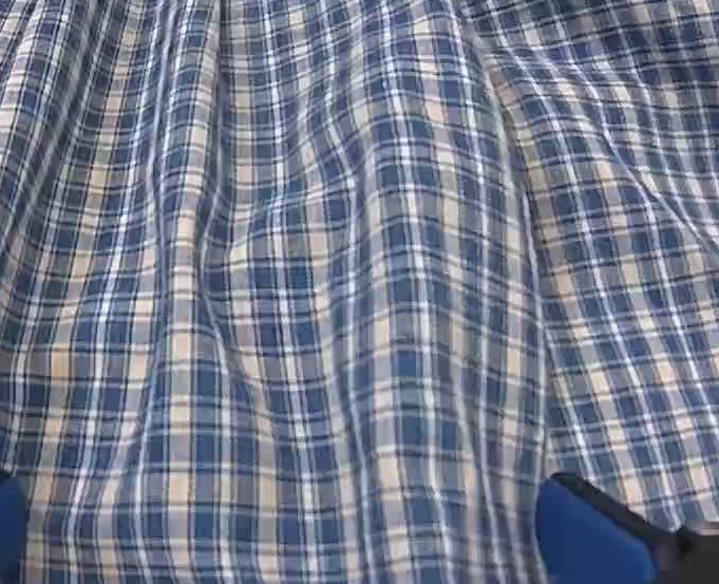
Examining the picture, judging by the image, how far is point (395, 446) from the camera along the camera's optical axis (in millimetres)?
140

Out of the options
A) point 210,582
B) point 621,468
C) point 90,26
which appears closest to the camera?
point 210,582

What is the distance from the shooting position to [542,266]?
172mm

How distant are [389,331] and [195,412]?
0.04 meters

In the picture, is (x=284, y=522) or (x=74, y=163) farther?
(x=74, y=163)

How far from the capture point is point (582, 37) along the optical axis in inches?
7.97

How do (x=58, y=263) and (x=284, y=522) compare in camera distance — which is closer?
(x=284, y=522)

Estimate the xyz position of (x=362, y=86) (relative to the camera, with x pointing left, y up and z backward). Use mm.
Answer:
(-1, 49, -182)

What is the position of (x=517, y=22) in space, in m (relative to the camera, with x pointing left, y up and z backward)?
(-0.045, 0.075, -0.209)

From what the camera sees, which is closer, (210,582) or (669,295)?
(210,582)

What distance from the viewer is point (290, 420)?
147 mm

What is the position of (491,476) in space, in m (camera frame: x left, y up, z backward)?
(-0.024, -0.034, -0.140)

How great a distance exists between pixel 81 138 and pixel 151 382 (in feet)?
0.24

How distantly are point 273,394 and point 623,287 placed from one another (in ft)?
0.27

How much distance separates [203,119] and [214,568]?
99 millimetres

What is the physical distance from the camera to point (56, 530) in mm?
130

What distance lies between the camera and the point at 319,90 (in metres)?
0.18

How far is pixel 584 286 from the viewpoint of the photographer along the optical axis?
171 millimetres

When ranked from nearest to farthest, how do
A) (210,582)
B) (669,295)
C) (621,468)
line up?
(210,582), (621,468), (669,295)

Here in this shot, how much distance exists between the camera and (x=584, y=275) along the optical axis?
173 mm

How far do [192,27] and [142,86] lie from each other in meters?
0.02

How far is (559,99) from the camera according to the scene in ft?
0.63
